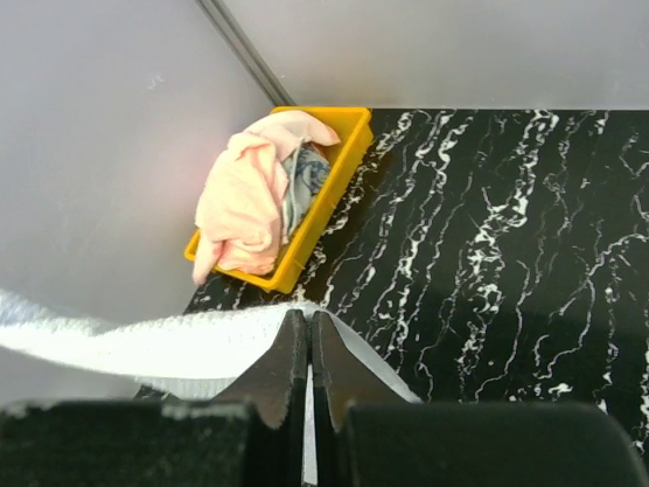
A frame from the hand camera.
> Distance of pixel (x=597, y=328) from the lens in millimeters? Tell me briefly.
Around 529 mm.
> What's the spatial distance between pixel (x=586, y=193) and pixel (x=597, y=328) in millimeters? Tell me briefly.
Estimated: 193 mm.
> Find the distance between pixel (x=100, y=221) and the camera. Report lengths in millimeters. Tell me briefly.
It's about 763 mm away.
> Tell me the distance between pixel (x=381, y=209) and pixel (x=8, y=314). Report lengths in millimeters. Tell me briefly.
609 mm
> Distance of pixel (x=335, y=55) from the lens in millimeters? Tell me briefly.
835 mm from the camera.
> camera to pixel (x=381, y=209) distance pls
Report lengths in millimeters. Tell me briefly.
Around 774 mm.
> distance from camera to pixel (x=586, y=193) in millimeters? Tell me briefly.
621 mm, roughly.
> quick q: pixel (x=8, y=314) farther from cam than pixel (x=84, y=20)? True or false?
False.
